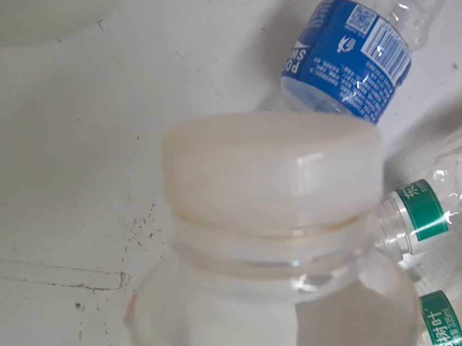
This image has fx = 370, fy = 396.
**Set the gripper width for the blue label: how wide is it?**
About 5.7 centimeters

